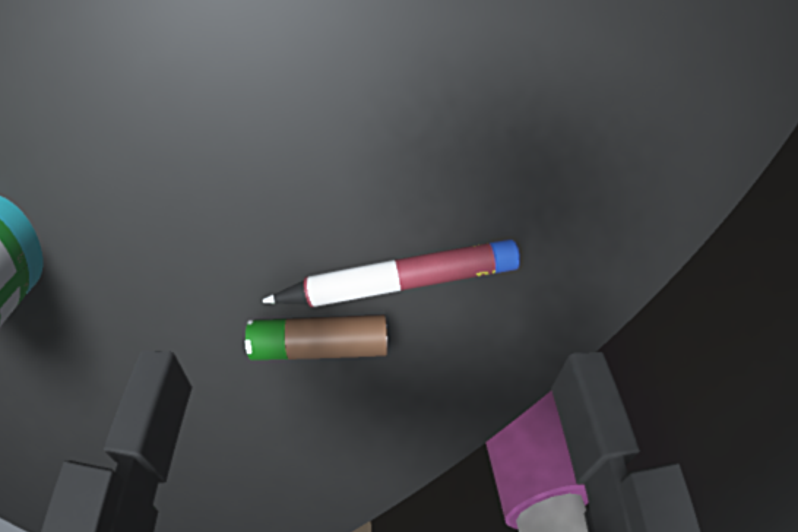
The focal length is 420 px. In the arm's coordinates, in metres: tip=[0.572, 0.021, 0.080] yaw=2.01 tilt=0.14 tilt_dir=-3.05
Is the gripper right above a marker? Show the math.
Marker: at (401, 274)
Where the gripper would land: (362, 213)
Gap right in the picture ≈ 0.016 m
Gap up in the picture ≈ -0.024 m
Picture right, in the arm's axes = (cos(yaw), sin(yaw)) = (cos(2.01), sin(2.01)) = (-0.425, 0.905)
Picture up, in the arm's axes = (-sin(yaw), cos(yaw)) = (-0.905, -0.425)
Move = gap right × picture right + gap up × picture up = 0.016 × (-0.425, 0.905) + (-0.024) × (-0.905, -0.425) = (0.015, 0.025) m
Target = tip + move = (0.572, 0.021) + (0.015, 0.025) = (0.587, 0.046) m
Length of the move = √(0.015² + 0.025²) = 0.029 m
Lined up (within 0.02 m)? 0.029 ≥ 0.02, so no
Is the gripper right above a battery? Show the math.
Battery: at (316, 338)
Where the gripper would land: (362, 213)
Gap right in the picture ≈ -0.023 m
Gap up in the picture ≈ -0.056 m
Picture right, in the arm's axes = (cos(yaw), sin(yaw)) = (cos(2.01), sin(2.01)) = (-0.425, 0.905)
Picture up, in the arm's axes = (-sin(yaw), cos(yaw)) = (-0.905, -0.425)
Move = gap right × picture right + gap up × picture up = -0.023 × (-0.425, 0.905) + (-0.056) × (-0.905, -0.425) = (0.060, 0.003) m
Target = tip + move = (0.572, 0.021) + (0.060, 0.003) = (0.632, 0.024) m
Length of the move = √(0.060² + 0.003²) = 0.060 m
Lined up (within 0.02 m)? 0.060 ≥ 0.02, so no
